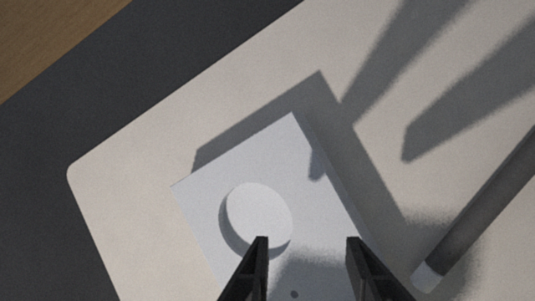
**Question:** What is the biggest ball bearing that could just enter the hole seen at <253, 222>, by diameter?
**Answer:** about 44 millimetres

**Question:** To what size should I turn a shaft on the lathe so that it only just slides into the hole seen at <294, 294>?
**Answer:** about 4 millimetres

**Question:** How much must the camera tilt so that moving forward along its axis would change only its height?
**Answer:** about 21 deg

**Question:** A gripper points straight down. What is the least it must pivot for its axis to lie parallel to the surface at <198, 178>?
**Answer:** about 90 deg

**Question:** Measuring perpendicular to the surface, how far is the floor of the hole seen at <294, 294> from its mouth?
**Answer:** about 3 millimetres

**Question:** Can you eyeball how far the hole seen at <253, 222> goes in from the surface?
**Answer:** about 6 millimetres

